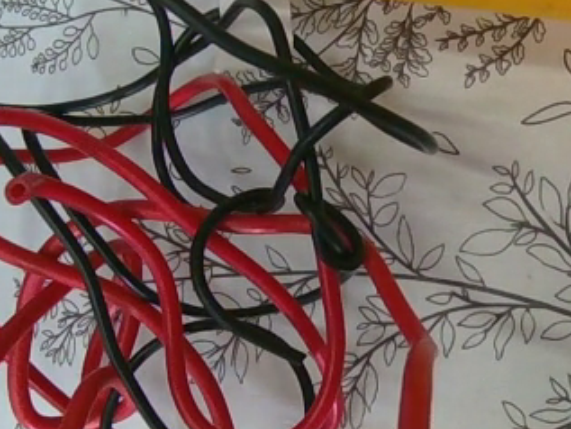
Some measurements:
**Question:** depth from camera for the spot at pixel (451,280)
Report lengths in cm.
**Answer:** Around 11.2 centimetres

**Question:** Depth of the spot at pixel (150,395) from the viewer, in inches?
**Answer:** Around 5.3 inches

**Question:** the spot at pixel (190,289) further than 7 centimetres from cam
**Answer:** Yep

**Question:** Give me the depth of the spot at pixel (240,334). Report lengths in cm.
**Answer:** Around 11.6 centimetres

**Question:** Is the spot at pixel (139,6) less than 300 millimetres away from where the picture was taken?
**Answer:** Yep

